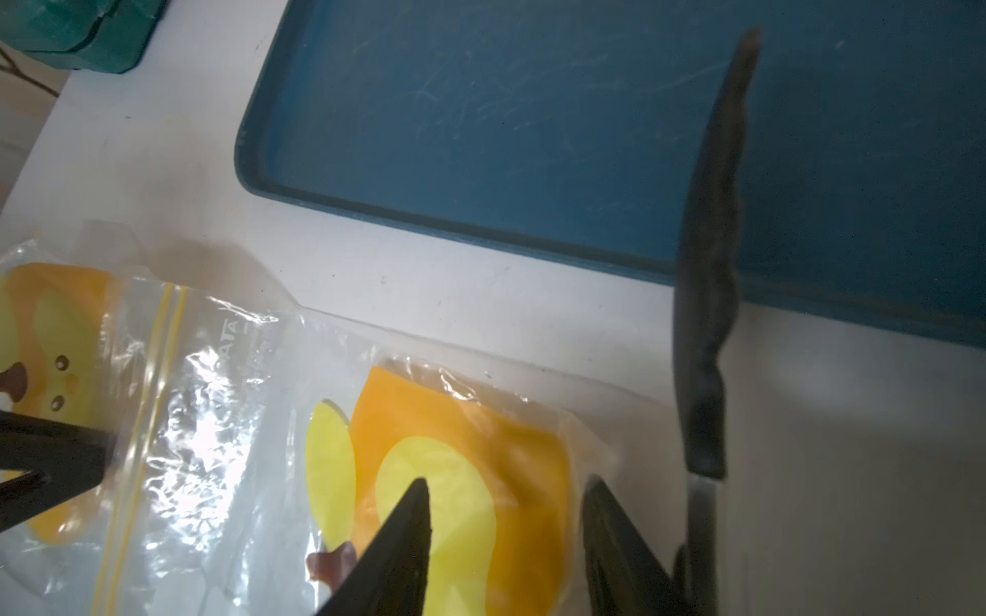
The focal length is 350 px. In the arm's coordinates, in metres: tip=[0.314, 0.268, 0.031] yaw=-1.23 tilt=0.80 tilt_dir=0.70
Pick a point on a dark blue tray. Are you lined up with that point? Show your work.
Dark blue tray: pixel (505, 124)
Where the gripper would land if lowered straight down: (520, 486)
Offset right in the image ≈ -0.003 m
Offset up in the image ≈ 0.125 m
Image right, in the arm's axes = (cos(yaw), sin(yaw)) = (cos(-1.23), sin(-1.23)) = (0.334, -0.942)
Image up, in the arm's axes = (-sin(yaw), cos(yaw)) = (0.942, 0.334)
Move = offset right · image right + offset up · image up = -0.003 · (0.334, -0.942) + 0.125 · (0.942, 0.334) = (0.117, 0.045) m
Goal = tip + move = (0.314, 0.268) + (0.117, 0.045) = (0.431, 0.313) m
Distance to move = √(0.117² + 0.045²) = 0.125 m
Lined up (within 0.02 m)? 0.125 ≥ 0.02, so no
